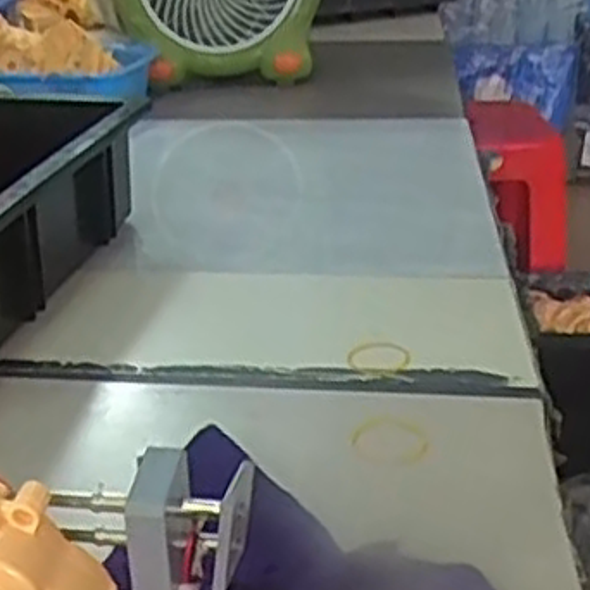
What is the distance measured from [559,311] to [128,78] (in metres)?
1.001

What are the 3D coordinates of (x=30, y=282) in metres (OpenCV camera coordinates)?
(-0.161, -0.008, 0.622)

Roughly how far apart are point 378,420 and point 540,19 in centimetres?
220.5

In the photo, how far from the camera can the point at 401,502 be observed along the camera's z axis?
482mm

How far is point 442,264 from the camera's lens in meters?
0.759

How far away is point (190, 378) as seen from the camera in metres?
0.585

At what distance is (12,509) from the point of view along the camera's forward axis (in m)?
0.249

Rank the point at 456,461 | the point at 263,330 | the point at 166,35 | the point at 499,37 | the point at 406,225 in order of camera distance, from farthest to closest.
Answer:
the point at 499,37 → the point at 166,35 → the point at 406,225 → the point at 263,330 → the point at 456,461

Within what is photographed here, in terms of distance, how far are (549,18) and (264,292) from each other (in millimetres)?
2043

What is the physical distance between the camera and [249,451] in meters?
0.500

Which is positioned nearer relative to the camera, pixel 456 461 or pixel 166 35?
pixel 456 461

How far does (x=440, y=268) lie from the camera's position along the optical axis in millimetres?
752

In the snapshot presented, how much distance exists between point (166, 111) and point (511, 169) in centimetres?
96.6

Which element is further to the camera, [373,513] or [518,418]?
[518,418]

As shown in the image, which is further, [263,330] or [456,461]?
[263,330]

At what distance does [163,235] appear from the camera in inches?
31.47

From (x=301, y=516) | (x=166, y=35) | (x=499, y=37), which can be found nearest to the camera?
(x=301, y=516)

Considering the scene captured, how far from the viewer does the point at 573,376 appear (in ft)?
2.966

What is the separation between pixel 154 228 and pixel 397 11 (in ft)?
2.915

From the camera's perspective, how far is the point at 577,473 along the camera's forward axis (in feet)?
2.973

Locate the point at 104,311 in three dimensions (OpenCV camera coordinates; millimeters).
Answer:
(-134, 12, 727)

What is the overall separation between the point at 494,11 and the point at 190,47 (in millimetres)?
1615

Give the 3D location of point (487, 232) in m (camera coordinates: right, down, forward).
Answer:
(0.144, -0.047, 0.799)
